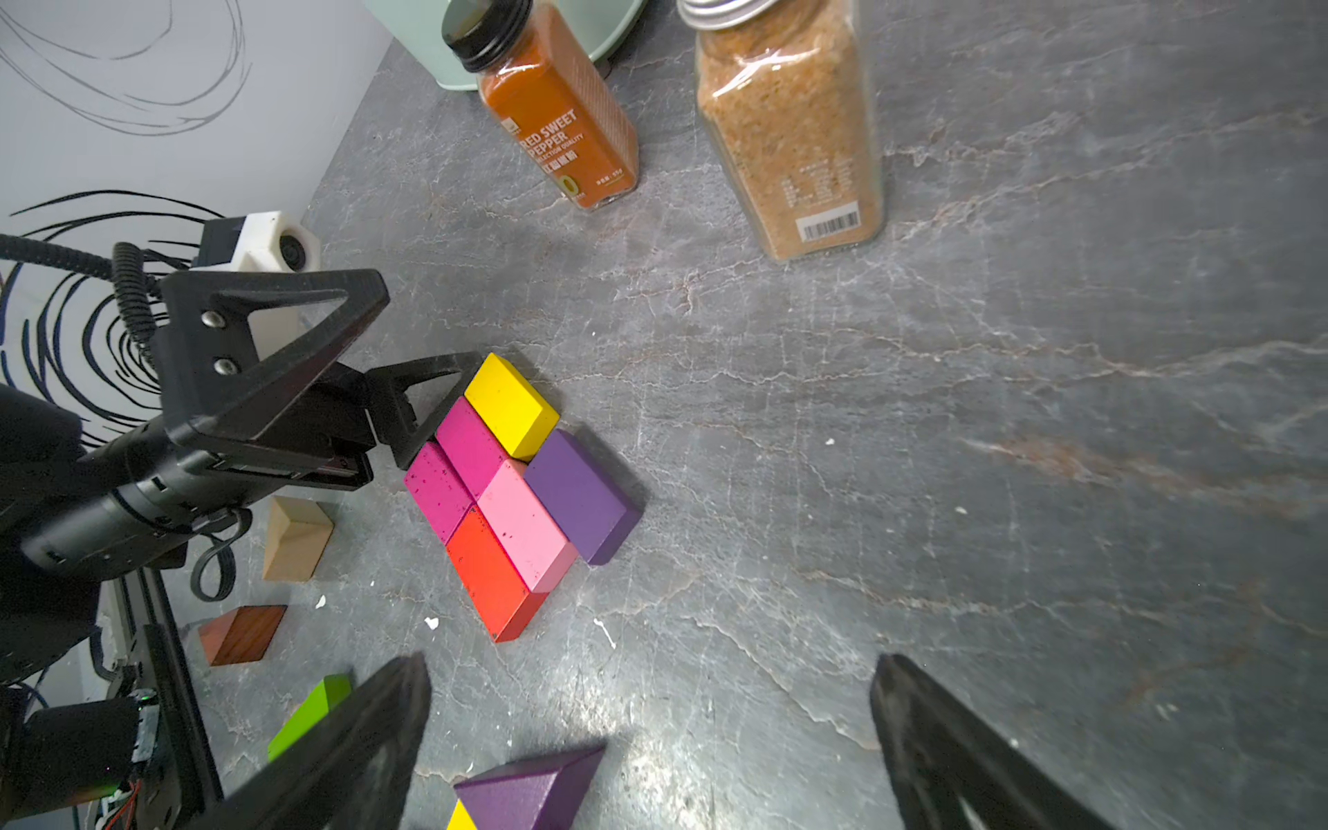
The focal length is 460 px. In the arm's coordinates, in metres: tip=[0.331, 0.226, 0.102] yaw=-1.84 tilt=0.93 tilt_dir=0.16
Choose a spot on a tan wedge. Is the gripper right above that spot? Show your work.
Tan wedge: pixel (295, 539)
Going straight down, the gripper lands at: (778, 644)
Error right in the image ≈ -0.316 m
Error up in the image ≈ 0.048 m
Image right, in the arm's axes = (cos(yaw), sin(yaw)) = (cos(-1.84), sin(-1.84)) = (-0.266, -0.964)
Image up, in the arm's axes = (-sin(yaw), cos(yaw)) = (0.964, -0.266)
Move = error right × image right + error up × image up = -0.316 × (-0.266, -0.964) + 0.048 × (0.964, -0.266) = (0.130, 0.292) m
Goal = tip + move = (0.331, 0.226) + (0.130, 0.292) = (0.461, 0.518) m
Length of the move = √(0.130² + 0.292²) = 0.320 m
Lined up (within 0.02 m)? 0.320 ≥ 0.02, so no
